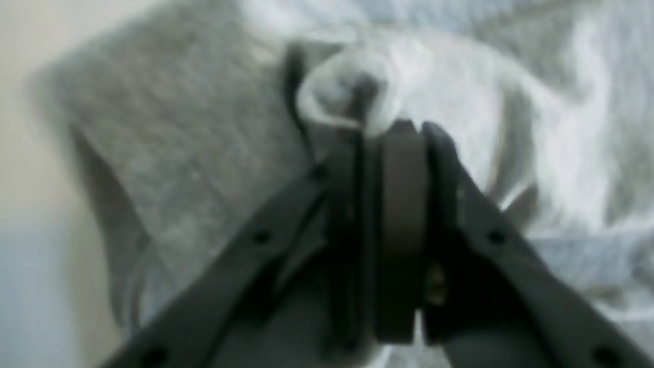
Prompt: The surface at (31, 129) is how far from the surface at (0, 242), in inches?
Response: Around 1.6 inches

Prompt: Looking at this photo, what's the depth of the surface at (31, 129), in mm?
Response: Around 183 millimetres

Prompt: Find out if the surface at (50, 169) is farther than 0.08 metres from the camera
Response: Yes

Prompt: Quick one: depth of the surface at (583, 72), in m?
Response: Around 0.130 metres

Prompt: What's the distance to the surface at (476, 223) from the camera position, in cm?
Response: Around 8.6 centimetres

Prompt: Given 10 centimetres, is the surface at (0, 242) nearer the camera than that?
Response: No

